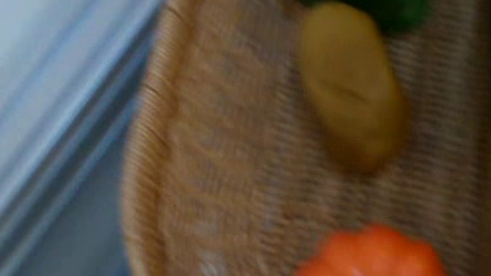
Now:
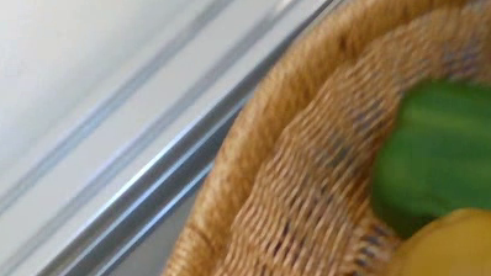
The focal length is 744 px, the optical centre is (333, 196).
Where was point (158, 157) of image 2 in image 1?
[139, 18]
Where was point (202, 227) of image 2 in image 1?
[173, 10]
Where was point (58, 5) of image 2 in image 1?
out of view
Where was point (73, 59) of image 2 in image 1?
out of view
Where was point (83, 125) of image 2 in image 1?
[78, 8]
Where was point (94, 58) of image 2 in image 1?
out of view
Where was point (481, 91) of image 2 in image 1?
out of view
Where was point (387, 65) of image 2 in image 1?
out of view
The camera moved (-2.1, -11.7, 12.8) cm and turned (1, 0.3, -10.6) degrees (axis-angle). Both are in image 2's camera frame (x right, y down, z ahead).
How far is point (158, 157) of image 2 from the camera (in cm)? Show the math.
In image 1: (139, 18)
Lens distortion: small
Without the rotation = (139, 18) rotated by (-1, -0.3, 10.6) degrees = (170, -1)
Disparity in y = -1 - 157 = -158 px
Pixels from centre = -1 - 196 = -197 px
Depth = (focal length * move down - pixels from centre * move ahead) / disparity = (744 * (-11.7) - (-197) * 12.8) / (-158) = (-8704.8 - (-2521.6)) / (-158) = -6183.2 / (-158) = 39.1 cm
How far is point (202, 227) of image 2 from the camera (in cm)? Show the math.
In image 1: (173, 10)
Lens distortion: small
Without the rotation = (173, 10) rotated by (-1, -0.3, 10.6) degrees = (205, -3)
Disparity in y = -3 - 227 = -230 px
Pixels from centre = -3 - 196 = -199 px
Depth = (focal length * move down - pixels from centre * move ahead) / disparity = (744 * (-11.7) - (-199) * 12.8) / (-230) = (-8704.8 - (-2547.2)) / (-230) = -6157.6 / (-230) = 26.8 cm
